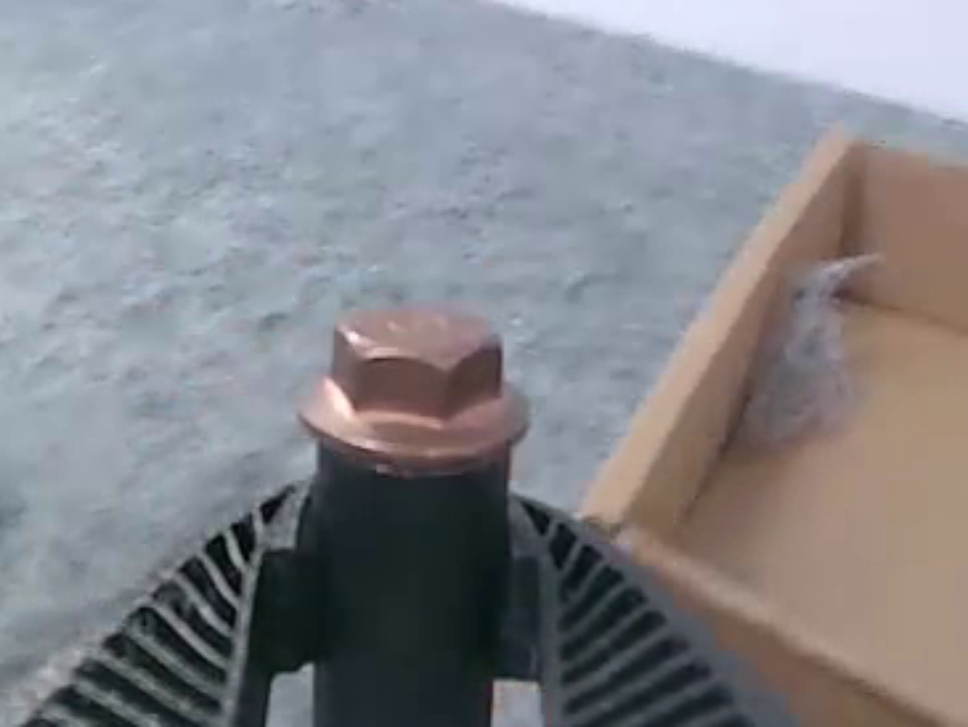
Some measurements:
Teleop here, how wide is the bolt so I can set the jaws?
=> 1.9 cm
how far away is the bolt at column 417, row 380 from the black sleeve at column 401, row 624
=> 2.5 cm
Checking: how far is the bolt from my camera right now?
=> 11.0 cm
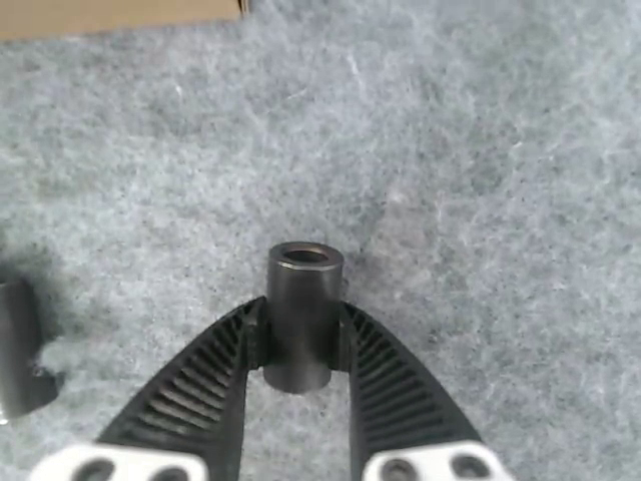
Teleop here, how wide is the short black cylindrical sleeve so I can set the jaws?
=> 1.8 cm
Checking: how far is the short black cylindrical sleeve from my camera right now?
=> 10.9 cm
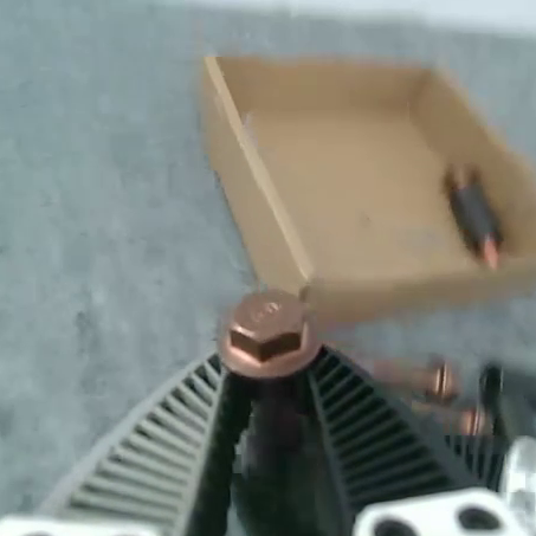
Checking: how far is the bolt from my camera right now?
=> 11.0 cm
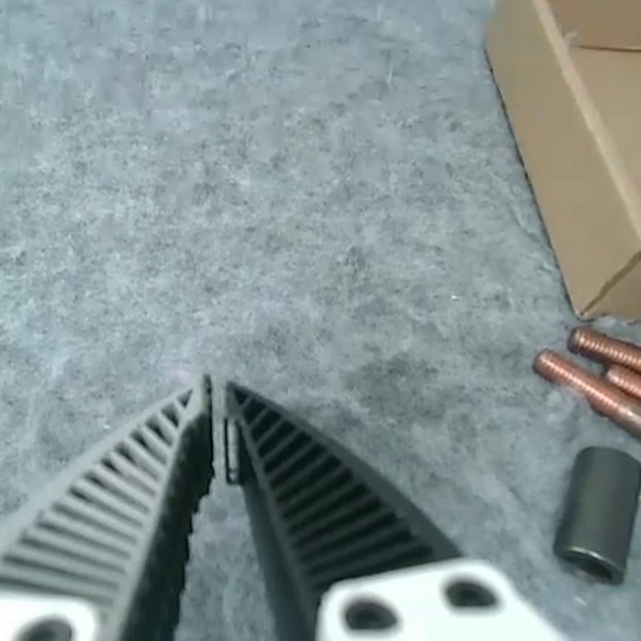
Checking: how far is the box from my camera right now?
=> 22.6 cm
